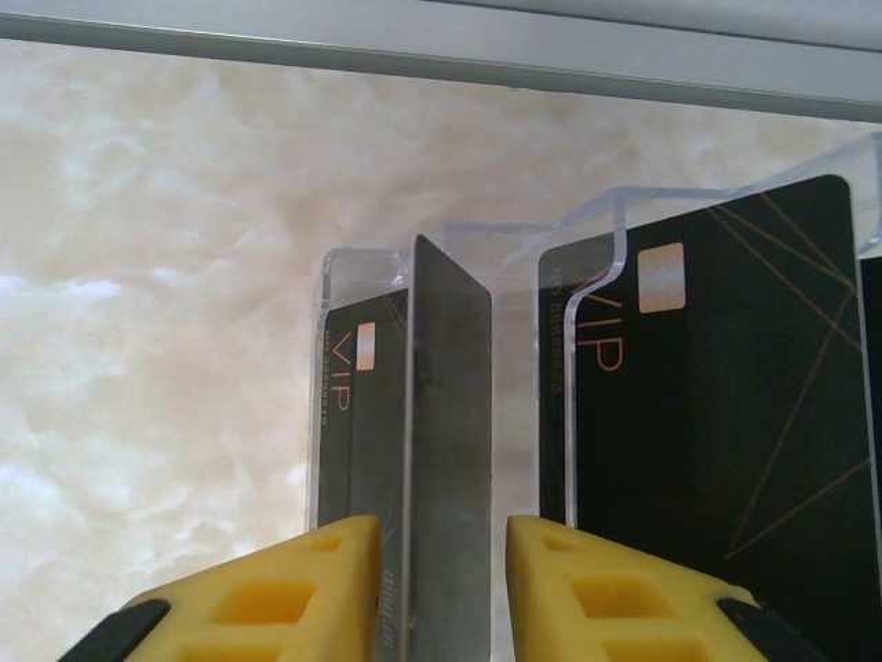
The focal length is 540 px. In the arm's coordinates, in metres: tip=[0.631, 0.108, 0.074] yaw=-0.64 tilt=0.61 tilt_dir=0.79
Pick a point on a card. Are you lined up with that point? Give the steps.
Card: at (452, 402)
Spot straight below the gripper: (442, 537)
Offset right in the image ≈ 0.001 m
Offset up in the image ≈ 0.024 m
Image right, in the arm's axes = (cos(yaw), sin(yaw)) = (cos(-0.64), sin(-0.64)) = (0.802, -0.597)
Image up, in the arm's axes = (-sin(yaw), cos(yaw)) = (0.597, 0.802)
Move = offset right * image right + offset up * image up = 0.001 * (0.802, -0.597) + 0.024 * (0.597, 0.802) = (0.015, 0.019) m
Target = tip + move = (0.631, 0.108) + (0.015, 0.019) = (0.646, 0.127) m
Length of the move = sqrt(0.015^2 + 0.019^2) = 0.024 m
Lined up (within 0.02 m)? 0.024 >= 0.02, so no
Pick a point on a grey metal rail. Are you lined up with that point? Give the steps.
Grey metal rail: at (551, 62)
Spot straight below the gripper: (442, 537)
Offset right in the image ≈ 0.045 m
Offset up in the image ≈ 0.144 m
Image right, in the arm's axes = (cos(yaw), sin(yaw)) = (cos(-0.64), sin(-0.64)) = (0.802, -0.597)
Image up, in the arm's axes = (-sin(yaw), cos(yaw)) = (0.597, 0.802)
Move = offset right * image right + offset up * image up = 0.045 * (0.802, -0.597) + 0.144 * (0.597, 0.802) = (0.122, 0.089) m
Target = tip + move = (0.631, 0.108) + (0.122, 0.089) = (0.753, 0.197) m
Length of the move = sqrt(0.122^2 + 0.089^2) = 0.151 m
Lined up (within 0.02 m)? 0.151 >= 0.02, so no
